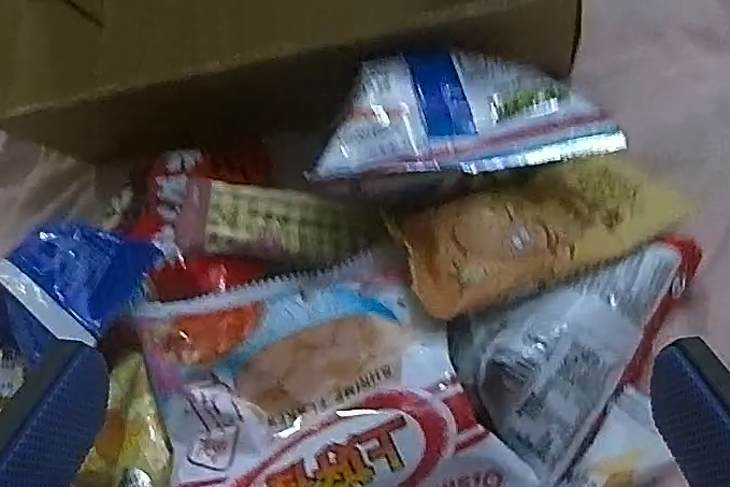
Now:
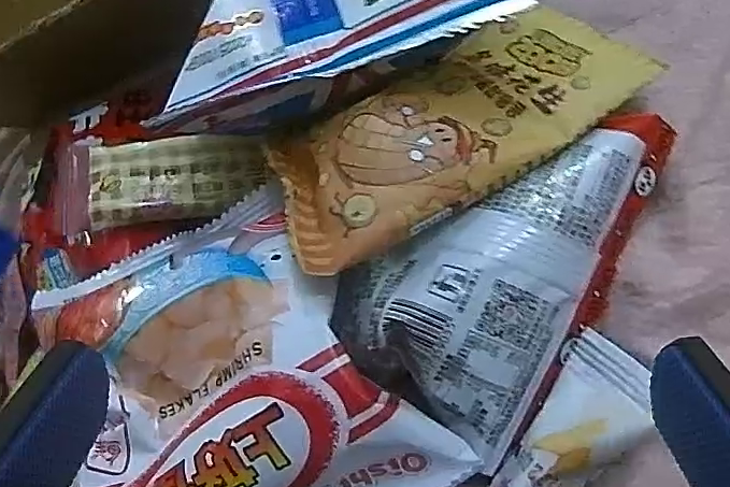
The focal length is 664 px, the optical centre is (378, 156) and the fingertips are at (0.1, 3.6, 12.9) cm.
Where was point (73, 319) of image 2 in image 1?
[191, 332]
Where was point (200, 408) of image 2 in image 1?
[319, 416]
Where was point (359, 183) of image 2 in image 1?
[473, 255]
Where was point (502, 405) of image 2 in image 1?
[564, 438]
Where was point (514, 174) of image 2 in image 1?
[585, 269]
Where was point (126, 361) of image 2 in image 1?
[247, 373]
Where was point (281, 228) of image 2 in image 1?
[403, 280]
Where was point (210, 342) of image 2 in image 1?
[333, 363]
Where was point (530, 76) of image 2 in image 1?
[597, 199]
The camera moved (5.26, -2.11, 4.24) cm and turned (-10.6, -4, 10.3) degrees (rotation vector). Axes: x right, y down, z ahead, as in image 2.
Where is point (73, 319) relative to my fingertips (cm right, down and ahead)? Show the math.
In image 1: (191, 332)
Lens distortion: too large to triangulate
Depth by eye ≈ 18.2 cm
Right of the camera ≈ -9.3 cm
Down from the camera ≈ 4.9 cm
Offset = (right, down, depth) - fingertips = (-9.3, 4.9, 18.2) - (0.1, 3.6, 12.9) = (-9.4, 1.3, 5.3) cm
Between the fingers? no
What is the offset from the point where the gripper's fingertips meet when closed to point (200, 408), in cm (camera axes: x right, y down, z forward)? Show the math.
In image 1: (319, 416)
Lens distortion: large, but it mostly cancels out here
With the camera's turn undone = (319, 416) rotated by (10.6, 4, -10.3) degrees = (401, 285)
Shift in x = 401 - 200 = 201 px
Pixels from centre = 401 - 378 = 23 px
Depth = (focal length · move right - pixels from centre · move ahead) / shift = (664 · 5.26 - 23 · 4.24) / 201 = (3492.64 - 97.52) / 201 = 3395.12 / 201 = 16.9 cm
Right of the camera ≈ -4.9 cm
Down from the camera ≈ 6.9 cm
Offset = (right, down, depth) - fingertips = (-4.9, 6.9, 16.9) - (0.1, 3.6, 12.9) = (-5.0, 3.3, 4.0) cm
Between the fingers? no
